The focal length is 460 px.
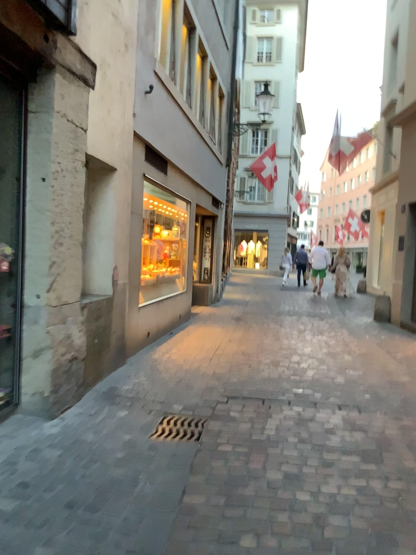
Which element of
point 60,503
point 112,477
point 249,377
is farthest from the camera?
point 249,377

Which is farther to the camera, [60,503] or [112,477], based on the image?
[112,477]

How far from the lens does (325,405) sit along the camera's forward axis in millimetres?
4152

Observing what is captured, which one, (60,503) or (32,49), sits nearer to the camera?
(60,503)

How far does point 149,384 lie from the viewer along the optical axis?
4551 millimetres

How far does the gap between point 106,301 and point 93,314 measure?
39 cm

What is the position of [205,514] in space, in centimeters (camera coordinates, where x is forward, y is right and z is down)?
(236, -1, 123)

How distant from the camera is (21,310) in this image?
3480 mm

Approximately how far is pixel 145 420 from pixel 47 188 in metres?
1.90

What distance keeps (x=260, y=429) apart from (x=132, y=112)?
3.27m

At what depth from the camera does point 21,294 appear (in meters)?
3.47

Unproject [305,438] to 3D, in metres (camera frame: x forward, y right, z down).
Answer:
(3.40, 0.72, 1.22)

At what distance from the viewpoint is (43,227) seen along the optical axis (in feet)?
11.1

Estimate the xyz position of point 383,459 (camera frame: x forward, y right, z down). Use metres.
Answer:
(3.09, 1.18, 1.25)

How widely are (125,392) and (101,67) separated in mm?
2918

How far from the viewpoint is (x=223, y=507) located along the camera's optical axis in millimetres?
2422

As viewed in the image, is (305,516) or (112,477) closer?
(305,516)

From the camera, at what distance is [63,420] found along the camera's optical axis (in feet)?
11.2

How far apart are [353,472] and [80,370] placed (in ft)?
7.30

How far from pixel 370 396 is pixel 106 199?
3220mm

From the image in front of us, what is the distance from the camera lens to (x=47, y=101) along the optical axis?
331 centimetres

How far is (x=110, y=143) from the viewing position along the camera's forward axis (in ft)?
14.6

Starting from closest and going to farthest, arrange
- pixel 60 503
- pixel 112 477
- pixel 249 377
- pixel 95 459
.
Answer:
pixel 60 503 < pixel 112 477 < pixel 95 459 < pixel 249 377
